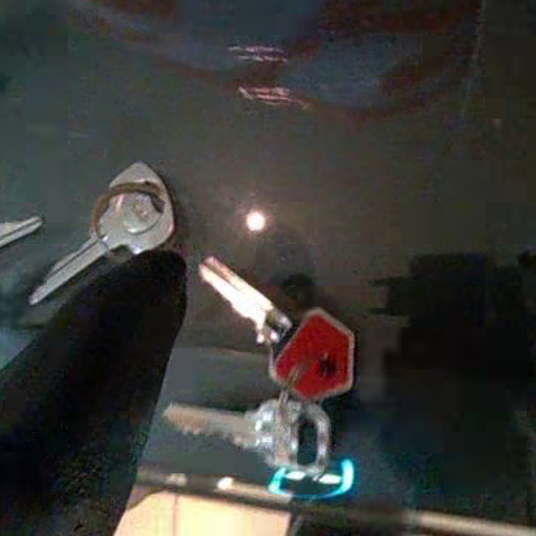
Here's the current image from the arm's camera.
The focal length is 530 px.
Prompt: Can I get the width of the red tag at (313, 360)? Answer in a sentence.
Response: The real-world width of the red tag at (313, 360) is close to 1.9 centimetres.

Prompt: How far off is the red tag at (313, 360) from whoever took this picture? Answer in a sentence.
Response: From the viewpoint of this photo, the red tag at (313, 360) is 13.4 centimetres away.

